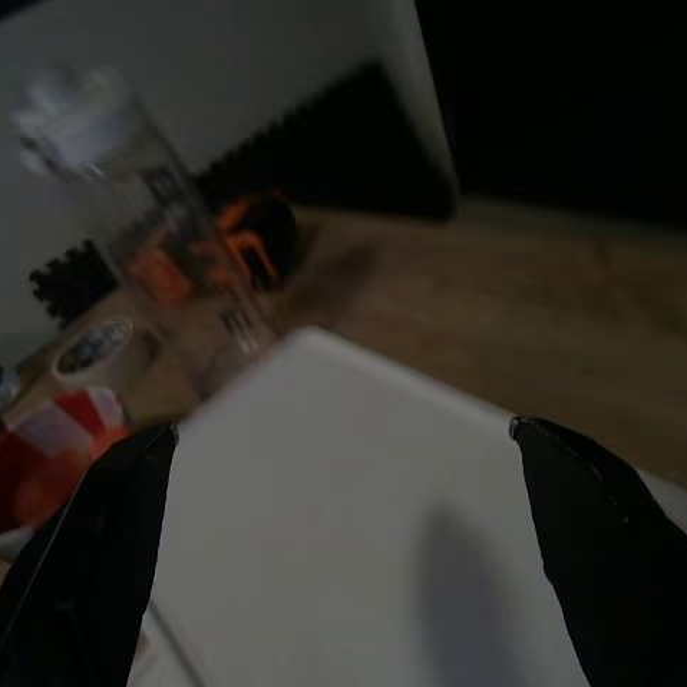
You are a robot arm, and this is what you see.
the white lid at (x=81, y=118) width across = 7 centimetres
